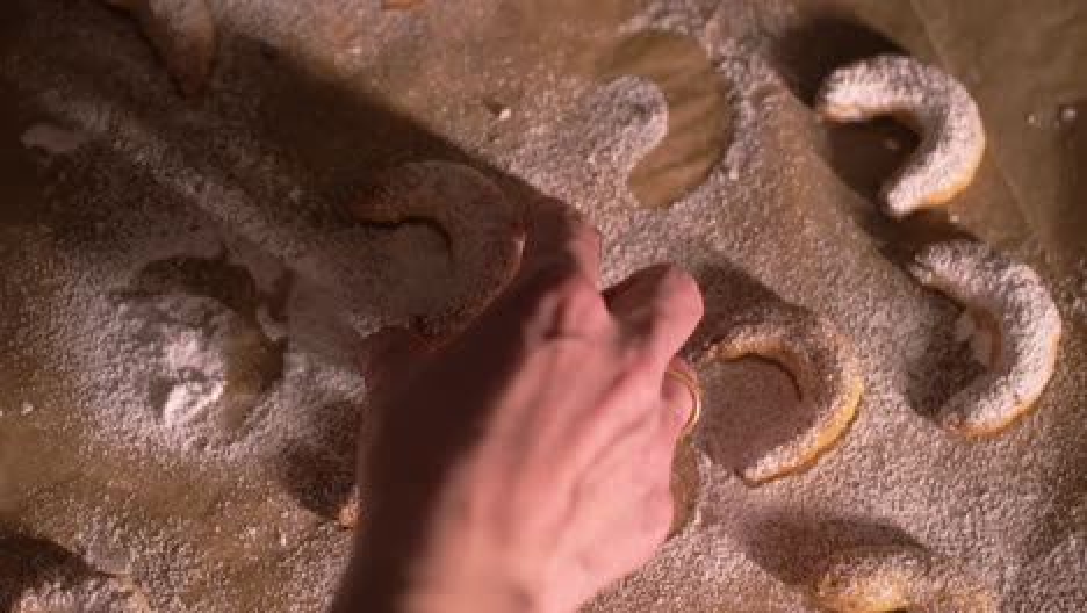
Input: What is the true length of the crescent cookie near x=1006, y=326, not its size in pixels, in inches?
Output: I'd say 2.0 in.
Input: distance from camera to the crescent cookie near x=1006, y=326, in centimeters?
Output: It's about 46.5 cm away.
